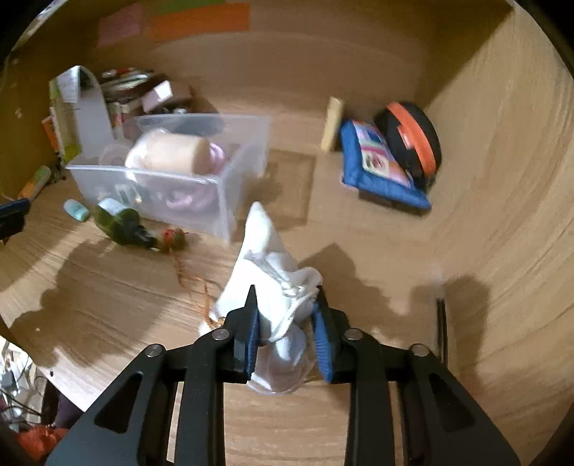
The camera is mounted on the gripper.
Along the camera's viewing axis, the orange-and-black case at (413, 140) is 22.8 centimetres out.
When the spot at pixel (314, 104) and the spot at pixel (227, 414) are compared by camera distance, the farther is the spot at pixel (314, 104).
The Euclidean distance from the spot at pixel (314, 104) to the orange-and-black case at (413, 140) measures 20.7 centimetres.
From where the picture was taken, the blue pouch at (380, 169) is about 25.2 centimetres away.
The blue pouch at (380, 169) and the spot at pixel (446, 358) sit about 23.4 centimetres from each other.
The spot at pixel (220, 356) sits 7.0 centimetres from the camera.
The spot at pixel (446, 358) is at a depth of 15.2 centimetres.
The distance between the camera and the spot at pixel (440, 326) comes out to 17.7 centimetres.
